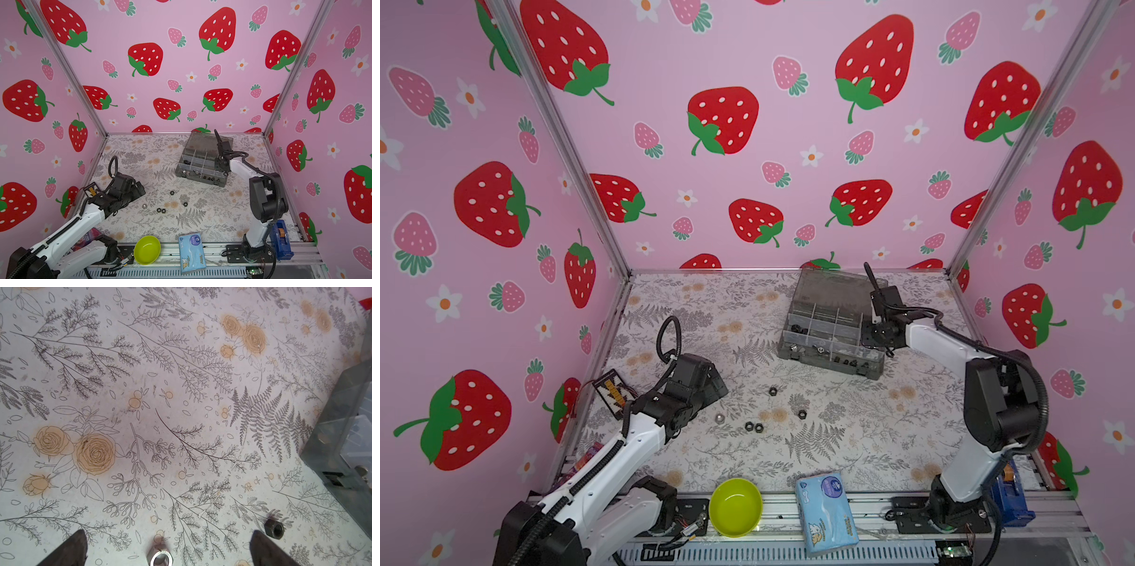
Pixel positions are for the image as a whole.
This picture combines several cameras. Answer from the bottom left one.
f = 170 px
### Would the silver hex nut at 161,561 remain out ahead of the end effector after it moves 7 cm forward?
No.

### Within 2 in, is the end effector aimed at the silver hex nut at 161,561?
No.

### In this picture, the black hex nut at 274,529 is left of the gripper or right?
I'd say right.

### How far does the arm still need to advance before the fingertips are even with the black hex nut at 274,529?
91 mm.

